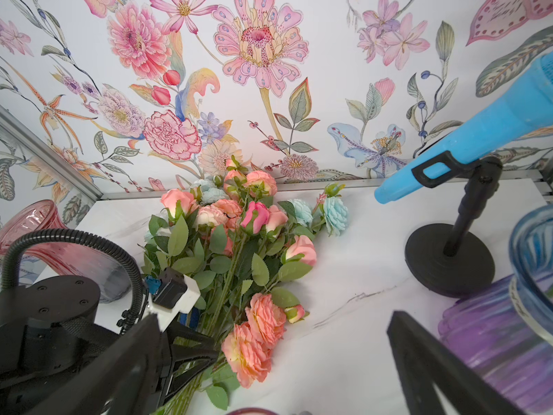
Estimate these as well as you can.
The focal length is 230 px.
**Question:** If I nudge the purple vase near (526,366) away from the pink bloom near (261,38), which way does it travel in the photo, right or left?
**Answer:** right

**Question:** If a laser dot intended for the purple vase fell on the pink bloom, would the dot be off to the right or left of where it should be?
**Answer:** left

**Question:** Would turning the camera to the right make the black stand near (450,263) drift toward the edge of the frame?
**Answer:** no

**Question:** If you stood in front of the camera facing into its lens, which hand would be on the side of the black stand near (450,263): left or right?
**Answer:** left

